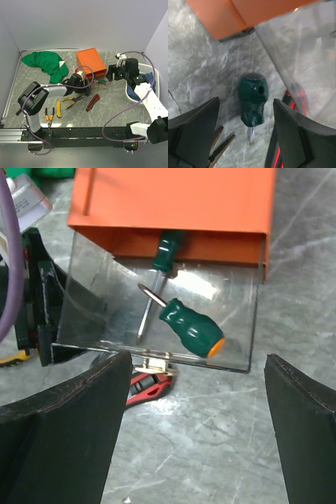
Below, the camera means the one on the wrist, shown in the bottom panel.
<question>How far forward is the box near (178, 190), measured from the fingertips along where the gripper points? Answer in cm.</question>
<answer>Roughly 14.1 centimetres.</answer>
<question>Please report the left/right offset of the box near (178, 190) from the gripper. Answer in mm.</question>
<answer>17 millimetres left.</answer>
